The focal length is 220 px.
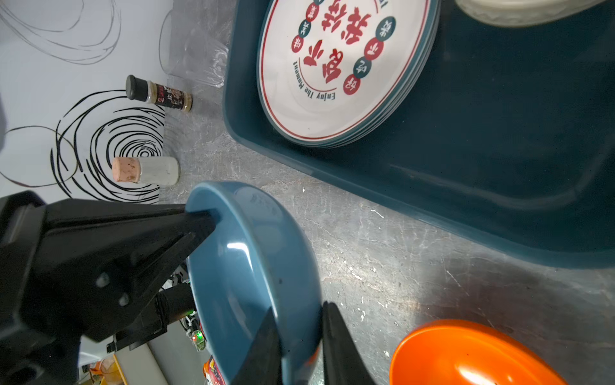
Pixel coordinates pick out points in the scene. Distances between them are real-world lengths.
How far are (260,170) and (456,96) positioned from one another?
0.257 m

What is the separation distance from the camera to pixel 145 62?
0.551m

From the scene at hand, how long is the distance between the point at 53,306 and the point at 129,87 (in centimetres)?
41.7

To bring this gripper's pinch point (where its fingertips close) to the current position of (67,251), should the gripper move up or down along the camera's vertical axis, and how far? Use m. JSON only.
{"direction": "up", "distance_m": 0.025}

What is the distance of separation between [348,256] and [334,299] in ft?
0.188

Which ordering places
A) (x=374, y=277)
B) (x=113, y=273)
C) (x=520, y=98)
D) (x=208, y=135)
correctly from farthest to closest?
1. (x=208, y=135)
2. (x=374, y=277)
3. (x=520, y=98)
4. (x=113, y=273)

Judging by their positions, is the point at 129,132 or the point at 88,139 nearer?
the point at 88,139

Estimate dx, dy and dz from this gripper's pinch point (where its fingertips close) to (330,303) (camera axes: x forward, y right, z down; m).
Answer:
(-0.003, 0.014, -0.006)

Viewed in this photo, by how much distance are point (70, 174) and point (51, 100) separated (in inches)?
5.90

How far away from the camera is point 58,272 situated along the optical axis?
95 mm

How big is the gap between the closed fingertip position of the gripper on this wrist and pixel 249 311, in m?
0.078

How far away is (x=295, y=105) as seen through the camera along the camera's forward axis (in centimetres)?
25.7

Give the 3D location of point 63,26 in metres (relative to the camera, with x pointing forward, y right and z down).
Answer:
(0.439, -0.482, -0.314)

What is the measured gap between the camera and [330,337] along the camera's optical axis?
7.3 cm

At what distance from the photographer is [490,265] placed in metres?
0.179

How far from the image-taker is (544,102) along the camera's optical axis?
15.4cm

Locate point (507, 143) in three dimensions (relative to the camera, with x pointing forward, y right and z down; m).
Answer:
(0.166, 0.161, -0.034)

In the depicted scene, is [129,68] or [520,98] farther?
[129,68]

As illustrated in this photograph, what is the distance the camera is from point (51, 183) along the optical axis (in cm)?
48.2

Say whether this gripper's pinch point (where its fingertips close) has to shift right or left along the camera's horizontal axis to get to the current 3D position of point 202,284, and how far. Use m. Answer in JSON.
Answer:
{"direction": "left", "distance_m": 0.072}

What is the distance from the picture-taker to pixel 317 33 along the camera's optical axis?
0.239m

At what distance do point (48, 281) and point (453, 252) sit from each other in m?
0.268

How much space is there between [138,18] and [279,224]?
2.296 feet

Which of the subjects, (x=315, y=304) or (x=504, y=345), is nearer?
(x=315, y=304)

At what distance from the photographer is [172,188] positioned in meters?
0.539

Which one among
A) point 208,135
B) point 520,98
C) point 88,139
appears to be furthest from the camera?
point 88,139

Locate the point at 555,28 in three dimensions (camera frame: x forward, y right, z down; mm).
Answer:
(150, 178, -106)
